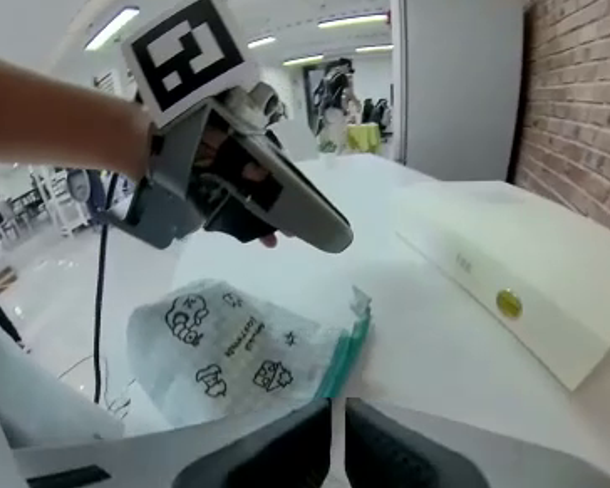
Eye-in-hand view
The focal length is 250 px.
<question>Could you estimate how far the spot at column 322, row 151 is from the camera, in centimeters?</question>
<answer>Looks like 87.0cm.</answer>
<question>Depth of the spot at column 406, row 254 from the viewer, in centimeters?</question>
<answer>32.6cm or so.</answer>
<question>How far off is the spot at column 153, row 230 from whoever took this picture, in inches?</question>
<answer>About 6.7in from the camera.</answer>
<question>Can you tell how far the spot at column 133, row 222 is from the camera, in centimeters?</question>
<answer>Somewhere near 16.6cm.</answer>
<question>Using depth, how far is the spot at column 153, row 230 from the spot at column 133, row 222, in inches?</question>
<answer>Around 0.6in.</answer>
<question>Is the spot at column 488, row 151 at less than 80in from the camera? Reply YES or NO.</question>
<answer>YES</answer>
